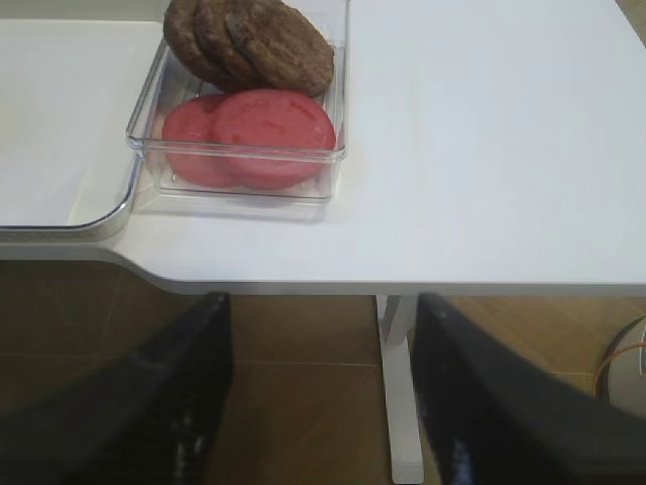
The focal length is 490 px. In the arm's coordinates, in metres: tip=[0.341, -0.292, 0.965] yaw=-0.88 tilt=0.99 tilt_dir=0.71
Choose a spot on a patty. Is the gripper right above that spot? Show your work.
Patty: at (286, 47)
Spot straight below the gripper: (327, 450)
Error right in the image ≈ -0.032 m
Error up in the image ≈ 0.274 m
Image right, in the arm's axes = (cos(yaw), sin(yaw)) = (cos(-0.88), sin(-0.88)) = (0.637, -0.771)
Image up, in the arm's axes = (-sin(yaw), cos(yaw)) = (0.771, 0.637)
Move = error right × image right + error up × image up = -0.032 × (0.637, -0.771) + 0.274 × (0.771, 0.637) = (0.191, 0.199) m
Target = tip + move = (0.341, -0.292) + (0.191, 0.199) = (0.532, -0.093) m
Length of the move = √(0.191² + 0.199²) = 0.276 m
Lined up (within 0.02 m)? 0.276 ≥ 0.02, so no
